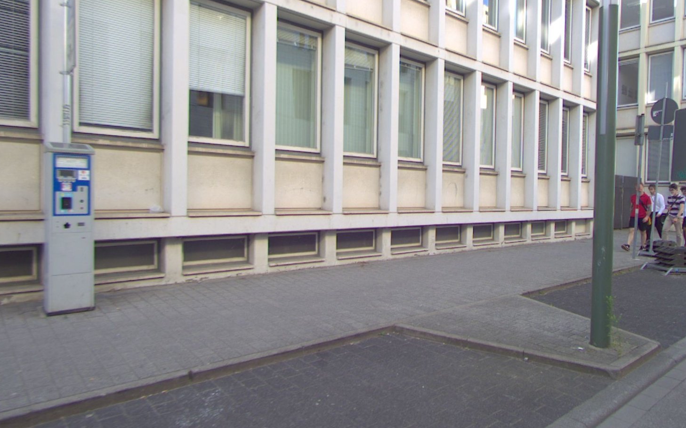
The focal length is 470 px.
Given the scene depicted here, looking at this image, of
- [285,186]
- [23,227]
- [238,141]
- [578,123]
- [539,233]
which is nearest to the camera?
[23,227]

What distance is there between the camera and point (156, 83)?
619 cm

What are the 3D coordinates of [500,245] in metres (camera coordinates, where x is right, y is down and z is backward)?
(3.80, 0.73, -11.10)

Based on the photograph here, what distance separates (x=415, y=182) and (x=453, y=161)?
1.34 m

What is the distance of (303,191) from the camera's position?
7635mm

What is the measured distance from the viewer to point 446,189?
986 centimetres

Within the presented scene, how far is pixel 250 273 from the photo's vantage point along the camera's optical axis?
6904 millimetres

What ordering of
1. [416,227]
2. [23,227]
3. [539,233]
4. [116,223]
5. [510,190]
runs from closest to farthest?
[23,227] → [116,223] → [416,227] → [510,190] → [539,233]

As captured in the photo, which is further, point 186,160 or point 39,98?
point 186,160

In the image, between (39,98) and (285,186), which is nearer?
(39,98)

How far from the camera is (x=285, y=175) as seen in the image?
7414mm

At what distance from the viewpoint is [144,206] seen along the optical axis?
20.1 ft

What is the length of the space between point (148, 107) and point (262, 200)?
1.92 meters

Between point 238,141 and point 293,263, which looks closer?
point 238,141

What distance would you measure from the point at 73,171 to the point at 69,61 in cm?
117

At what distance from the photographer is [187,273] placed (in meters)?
6.40

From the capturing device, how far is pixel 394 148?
8541mm

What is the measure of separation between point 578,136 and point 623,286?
24.0 feet

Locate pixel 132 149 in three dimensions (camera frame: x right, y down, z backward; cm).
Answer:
(-262, -78, -597)

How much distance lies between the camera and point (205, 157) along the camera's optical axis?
660cm

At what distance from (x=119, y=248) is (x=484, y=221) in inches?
307

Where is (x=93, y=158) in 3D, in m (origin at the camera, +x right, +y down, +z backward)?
(-2.55, -0.55, -4.93)

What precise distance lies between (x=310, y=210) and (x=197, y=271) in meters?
1.92
